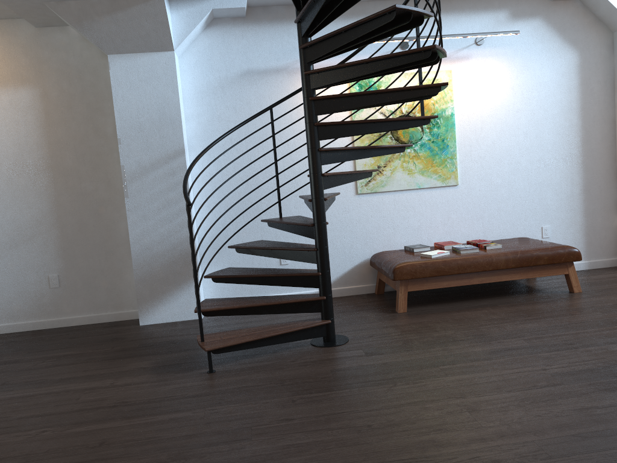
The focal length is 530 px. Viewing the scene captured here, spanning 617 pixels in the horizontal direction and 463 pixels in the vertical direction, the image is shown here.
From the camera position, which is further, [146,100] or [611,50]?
[611,50]

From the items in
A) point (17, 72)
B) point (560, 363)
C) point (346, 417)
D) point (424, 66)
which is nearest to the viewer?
point (346, 417)

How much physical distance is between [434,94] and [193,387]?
105 inches

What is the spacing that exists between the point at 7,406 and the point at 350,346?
232 cm

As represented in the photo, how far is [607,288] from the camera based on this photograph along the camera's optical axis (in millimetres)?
5050

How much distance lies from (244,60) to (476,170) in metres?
2.68

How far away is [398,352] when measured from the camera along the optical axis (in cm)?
378

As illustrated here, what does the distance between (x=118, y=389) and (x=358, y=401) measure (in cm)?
161

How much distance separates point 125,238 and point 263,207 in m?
1.41

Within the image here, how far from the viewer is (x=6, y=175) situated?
16.9ft

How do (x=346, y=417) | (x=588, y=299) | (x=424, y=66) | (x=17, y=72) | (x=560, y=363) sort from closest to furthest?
1. (x=346, y=417)
2. (x=560, y=363)
3. (x=424, y=66)
4. (x=588, y=299)
5. (x=17, y=72)

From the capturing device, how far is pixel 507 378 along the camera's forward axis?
3.16 metres

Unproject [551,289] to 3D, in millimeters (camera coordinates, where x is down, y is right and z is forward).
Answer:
(564, 2354, 5186)

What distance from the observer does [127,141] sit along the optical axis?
4.97 metres

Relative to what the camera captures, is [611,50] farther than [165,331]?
Yes

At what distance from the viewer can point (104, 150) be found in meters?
5.24

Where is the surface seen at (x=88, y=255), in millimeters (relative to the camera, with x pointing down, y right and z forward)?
(237, -2186, 5317)

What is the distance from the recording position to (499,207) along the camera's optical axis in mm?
5769

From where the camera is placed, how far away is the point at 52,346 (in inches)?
183

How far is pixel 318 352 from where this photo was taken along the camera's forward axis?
3923 millimetres

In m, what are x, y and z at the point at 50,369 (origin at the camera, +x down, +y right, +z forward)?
(1.05, -1.95, 4.04)

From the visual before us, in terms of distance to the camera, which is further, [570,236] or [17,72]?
[570,236]

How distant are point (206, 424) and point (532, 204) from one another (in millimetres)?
4388
